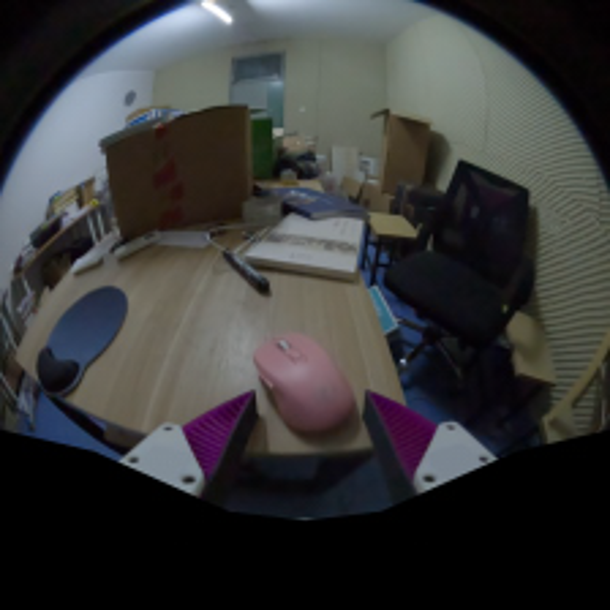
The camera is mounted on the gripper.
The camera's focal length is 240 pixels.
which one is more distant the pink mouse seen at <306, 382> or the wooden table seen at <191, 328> The wooden table.
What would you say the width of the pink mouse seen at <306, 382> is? 5.9 cm.
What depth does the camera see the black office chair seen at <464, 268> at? 93.9 cm.
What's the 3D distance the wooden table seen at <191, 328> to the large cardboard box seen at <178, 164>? 45.0 cm.
